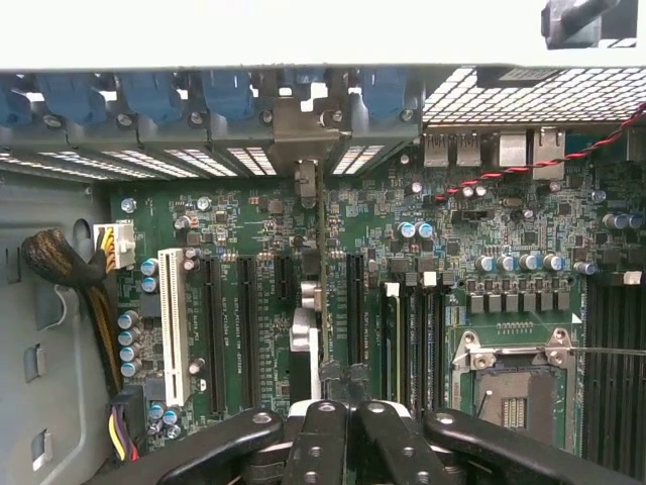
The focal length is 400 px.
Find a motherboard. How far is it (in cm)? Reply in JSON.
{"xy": [438, 290], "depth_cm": 22.5}
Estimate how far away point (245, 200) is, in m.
0.225
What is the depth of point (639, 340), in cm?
23.8
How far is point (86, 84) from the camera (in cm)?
10.1
